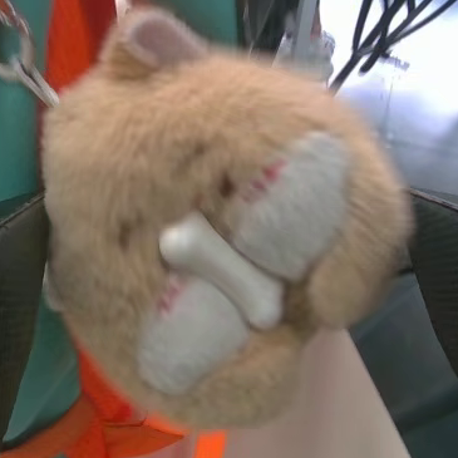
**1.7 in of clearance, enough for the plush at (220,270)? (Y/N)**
N

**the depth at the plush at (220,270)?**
Close to 84 mm.

